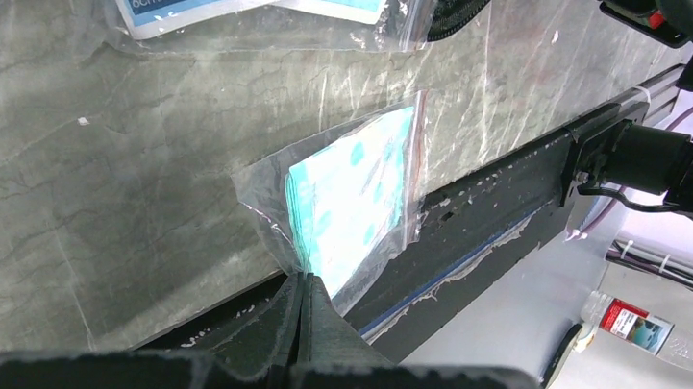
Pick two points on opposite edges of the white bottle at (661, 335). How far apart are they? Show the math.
Physical span: about 5.9 cm
Edge pixels: (652, 354), (668, 322)
Span in the image = sqrt((668 - 652)^2 + (354 - 322)^2) = 36 px
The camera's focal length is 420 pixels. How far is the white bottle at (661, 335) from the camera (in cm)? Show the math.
Distance = focal length * physical span / span in the image = 420 * 5.9 / 36 = 68.8 cm
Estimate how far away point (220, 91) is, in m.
0.135
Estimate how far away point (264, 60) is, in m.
0.141
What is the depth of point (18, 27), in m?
0.096
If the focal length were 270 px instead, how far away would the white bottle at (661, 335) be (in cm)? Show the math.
Distance = focal length * physical span / span in the image = 270 * 5.9 / 36 = 44.2 cm
